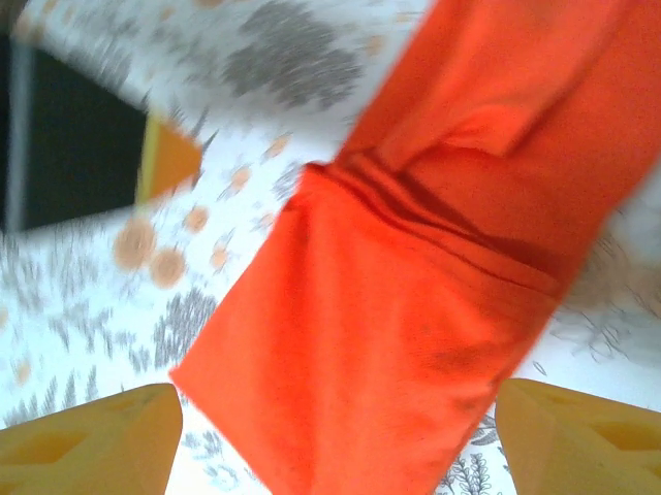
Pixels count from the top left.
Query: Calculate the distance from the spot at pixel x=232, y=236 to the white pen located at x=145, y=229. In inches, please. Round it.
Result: I can't spot any white pen.
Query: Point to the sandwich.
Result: I'd need a view that shows the sandwich, and this one doesn't.
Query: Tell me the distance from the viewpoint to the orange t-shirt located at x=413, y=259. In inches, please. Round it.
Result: 8 inches, roughly.
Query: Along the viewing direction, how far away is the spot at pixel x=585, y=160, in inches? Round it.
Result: It's roughly 8 inches from the lens.
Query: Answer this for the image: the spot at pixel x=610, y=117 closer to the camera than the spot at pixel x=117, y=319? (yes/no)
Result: yes
